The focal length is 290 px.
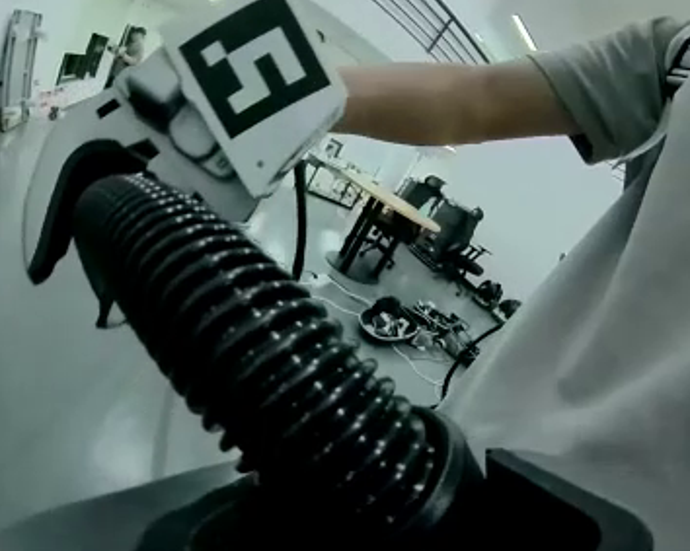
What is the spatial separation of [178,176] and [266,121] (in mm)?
60

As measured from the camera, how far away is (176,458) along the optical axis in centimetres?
77.9

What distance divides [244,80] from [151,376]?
1.19m

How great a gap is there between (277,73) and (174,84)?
0.154 feet

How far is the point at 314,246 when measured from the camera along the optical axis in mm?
2942

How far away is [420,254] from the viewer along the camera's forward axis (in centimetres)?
458.1

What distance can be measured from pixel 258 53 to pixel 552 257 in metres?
4.47

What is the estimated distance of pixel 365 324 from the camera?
1881mm

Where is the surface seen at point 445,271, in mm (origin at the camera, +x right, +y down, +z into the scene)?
(1518, -78, 4301)

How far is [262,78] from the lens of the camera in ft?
0.39

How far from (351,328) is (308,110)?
1842 mm

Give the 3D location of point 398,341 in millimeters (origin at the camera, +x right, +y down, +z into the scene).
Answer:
(355, 445, 1911)

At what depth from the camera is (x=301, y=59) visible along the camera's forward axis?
0.12 metres

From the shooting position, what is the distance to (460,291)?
4068 millimetres

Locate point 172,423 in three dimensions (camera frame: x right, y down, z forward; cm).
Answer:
(-60.2, 48.1, 87.6)

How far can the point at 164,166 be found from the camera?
147 mm

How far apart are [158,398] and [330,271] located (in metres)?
1.80

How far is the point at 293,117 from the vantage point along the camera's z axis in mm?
129
